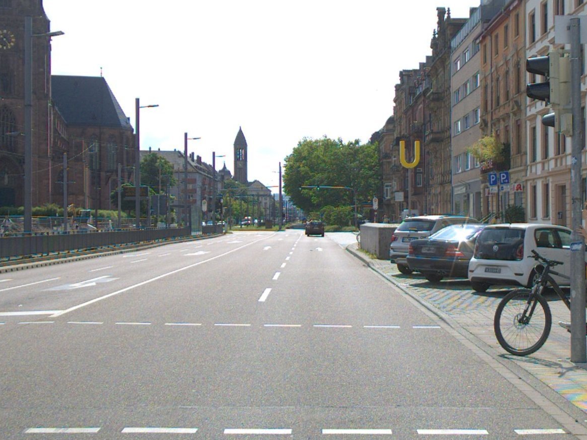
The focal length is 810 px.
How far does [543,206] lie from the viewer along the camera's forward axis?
4753 cm

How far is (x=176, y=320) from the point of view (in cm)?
1212

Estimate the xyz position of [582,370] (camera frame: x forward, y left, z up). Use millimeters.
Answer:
(8007, -2910, -1447)

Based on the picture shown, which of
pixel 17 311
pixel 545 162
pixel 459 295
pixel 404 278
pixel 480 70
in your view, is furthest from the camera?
pixel 480 70

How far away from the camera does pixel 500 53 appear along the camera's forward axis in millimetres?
57287

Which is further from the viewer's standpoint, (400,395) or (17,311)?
(17,311)

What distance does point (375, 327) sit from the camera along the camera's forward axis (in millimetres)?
11626

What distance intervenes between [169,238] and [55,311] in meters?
48.5

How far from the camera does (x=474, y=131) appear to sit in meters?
66.9

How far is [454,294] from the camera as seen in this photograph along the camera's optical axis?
1659cm

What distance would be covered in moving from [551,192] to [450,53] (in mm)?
34959

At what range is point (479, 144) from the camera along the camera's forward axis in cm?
5903

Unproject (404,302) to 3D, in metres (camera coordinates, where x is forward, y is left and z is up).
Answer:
(15.36, -2.11, -1.49)

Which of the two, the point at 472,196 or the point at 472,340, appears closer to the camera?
the point at 472,340

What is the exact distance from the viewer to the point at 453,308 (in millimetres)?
13929

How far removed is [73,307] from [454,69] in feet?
219

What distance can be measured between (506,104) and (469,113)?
13.0 meters

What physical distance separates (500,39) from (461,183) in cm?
1812

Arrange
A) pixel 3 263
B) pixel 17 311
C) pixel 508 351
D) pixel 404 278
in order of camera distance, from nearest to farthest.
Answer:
pixel 508 351, pixel 17 311, pixel 404 278, pixel 3 263

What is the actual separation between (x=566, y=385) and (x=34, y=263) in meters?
26.8

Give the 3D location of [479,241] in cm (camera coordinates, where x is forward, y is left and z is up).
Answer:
(1746, -405, -45)

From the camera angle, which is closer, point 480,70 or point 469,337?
point 469,337

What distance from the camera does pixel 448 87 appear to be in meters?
78.6
